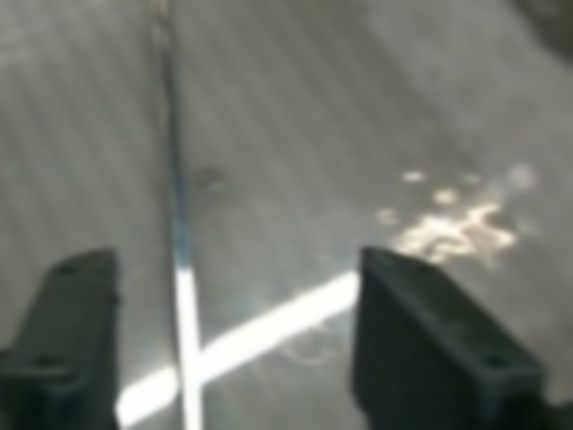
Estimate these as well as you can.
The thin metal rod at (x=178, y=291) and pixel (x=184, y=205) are 1.0 in apart.
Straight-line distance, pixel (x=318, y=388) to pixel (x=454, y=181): 3.0 in.
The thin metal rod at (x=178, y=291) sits 7.6 in from the camera.
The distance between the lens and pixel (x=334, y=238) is 8.2 in.
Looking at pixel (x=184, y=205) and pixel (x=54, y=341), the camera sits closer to pixel (x=54, y=341).
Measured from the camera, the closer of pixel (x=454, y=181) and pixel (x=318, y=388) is pixel (x=318, y=388).
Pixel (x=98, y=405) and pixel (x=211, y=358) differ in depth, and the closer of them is pixel (x=98, y=405).
